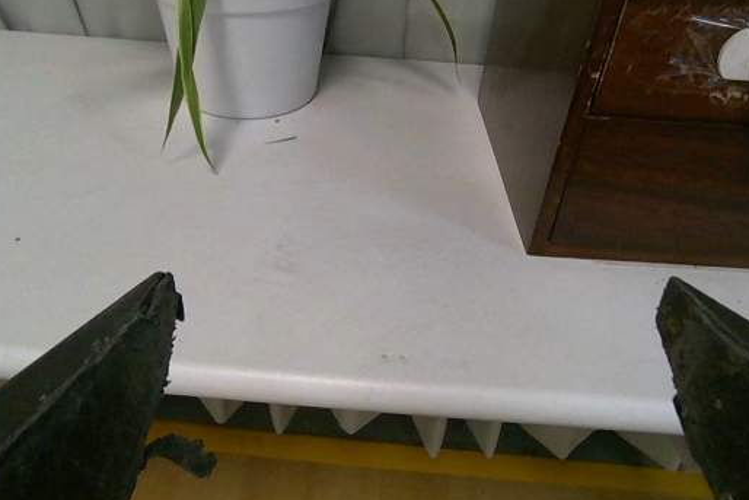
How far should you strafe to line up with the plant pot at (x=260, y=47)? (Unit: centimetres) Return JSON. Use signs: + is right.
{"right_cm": -9.6}
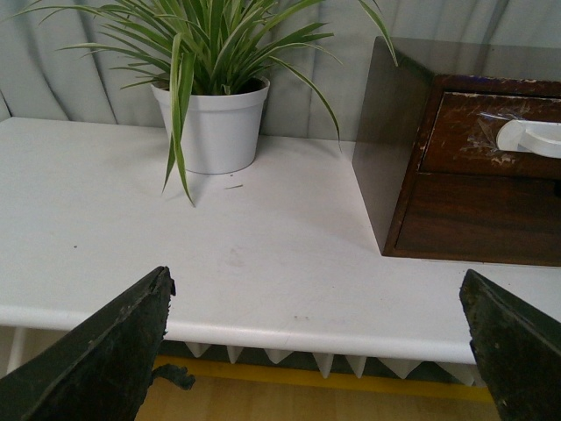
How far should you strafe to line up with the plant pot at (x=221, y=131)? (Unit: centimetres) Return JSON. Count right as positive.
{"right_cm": -9.6}
